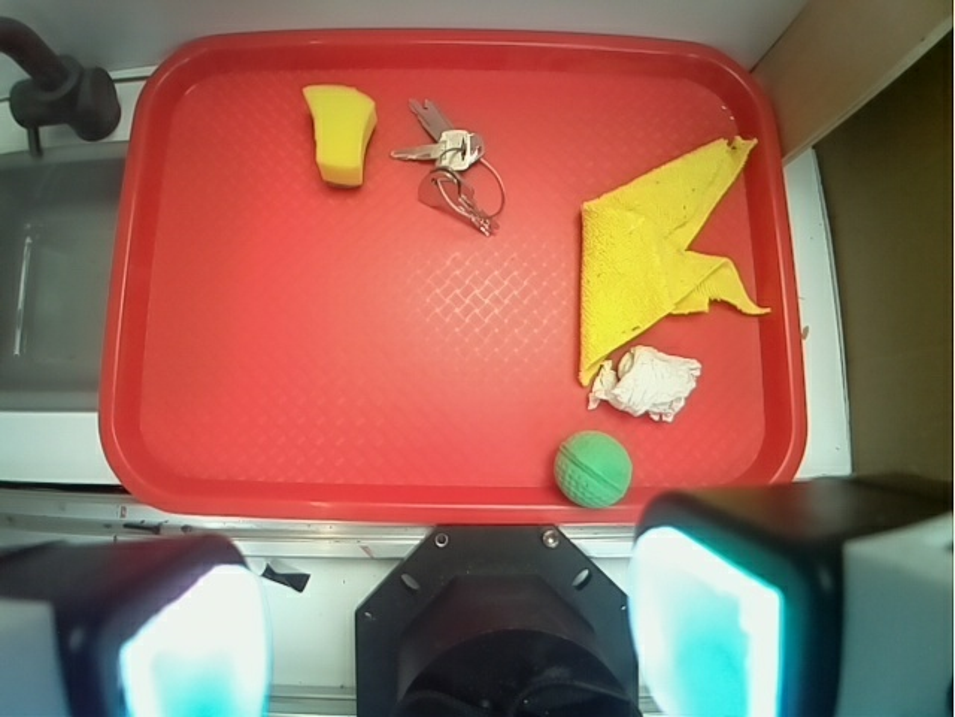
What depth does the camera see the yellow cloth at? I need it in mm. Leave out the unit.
265
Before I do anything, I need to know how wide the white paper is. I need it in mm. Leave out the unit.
50
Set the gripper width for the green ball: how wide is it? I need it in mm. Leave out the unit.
38
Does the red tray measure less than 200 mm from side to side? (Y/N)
N
